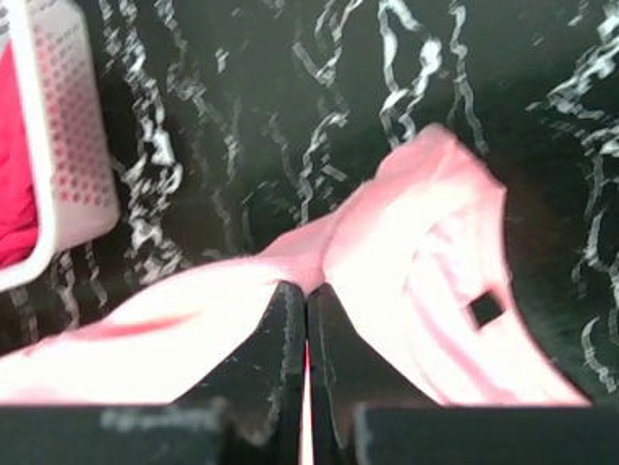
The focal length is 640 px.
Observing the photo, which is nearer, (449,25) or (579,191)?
(579,191)

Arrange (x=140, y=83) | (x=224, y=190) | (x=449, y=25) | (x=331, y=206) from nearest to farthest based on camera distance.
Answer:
(x=449, y=25) < (x=331, y=206) < (x=224, y=190) < (x=140, y=83)

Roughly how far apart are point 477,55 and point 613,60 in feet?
0.249

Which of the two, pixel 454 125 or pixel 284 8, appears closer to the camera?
pixel 454 125

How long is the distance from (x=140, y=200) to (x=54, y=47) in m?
0.130

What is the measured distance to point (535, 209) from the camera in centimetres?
36.6

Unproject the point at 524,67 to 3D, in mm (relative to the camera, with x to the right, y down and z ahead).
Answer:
(125, -97, 366)

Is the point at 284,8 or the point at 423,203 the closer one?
the point at 423,203

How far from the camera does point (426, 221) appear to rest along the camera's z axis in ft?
1.267

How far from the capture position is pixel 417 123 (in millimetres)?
397

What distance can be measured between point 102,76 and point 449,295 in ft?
1.096

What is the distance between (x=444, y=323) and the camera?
38.2 cm

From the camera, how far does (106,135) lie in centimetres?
51.9

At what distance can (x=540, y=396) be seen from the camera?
362 millimetres

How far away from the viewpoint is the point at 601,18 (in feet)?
1.136

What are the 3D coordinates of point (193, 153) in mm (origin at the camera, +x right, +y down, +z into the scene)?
(-88, -60, 479)

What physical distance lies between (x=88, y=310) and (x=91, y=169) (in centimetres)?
12.7

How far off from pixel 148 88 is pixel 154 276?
14.8 cm

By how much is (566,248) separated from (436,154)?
0.305 feet

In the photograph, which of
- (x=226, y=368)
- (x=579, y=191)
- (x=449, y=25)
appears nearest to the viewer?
(x=226, y=368)

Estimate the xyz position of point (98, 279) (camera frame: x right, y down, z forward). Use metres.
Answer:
(-0.175, 0.039, 0.528)

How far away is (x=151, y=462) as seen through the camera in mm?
33

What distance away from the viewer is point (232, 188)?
46.4cm
